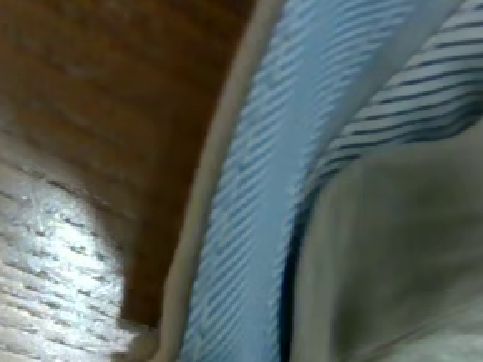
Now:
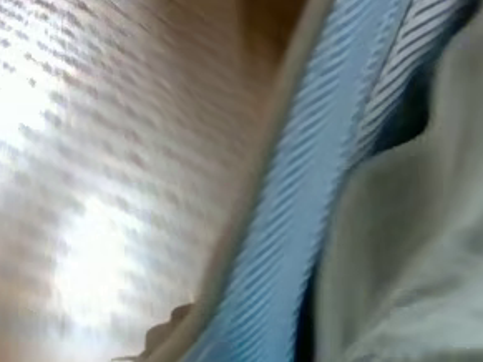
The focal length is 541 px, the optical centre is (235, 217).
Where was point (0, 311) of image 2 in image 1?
out of view
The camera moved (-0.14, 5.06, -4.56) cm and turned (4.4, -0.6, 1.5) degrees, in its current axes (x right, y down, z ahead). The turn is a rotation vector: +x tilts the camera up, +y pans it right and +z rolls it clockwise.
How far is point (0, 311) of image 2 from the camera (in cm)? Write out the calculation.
Same point in image 1: out of view, so can't triangulate
Estimated depth ≈ 15.8 cm
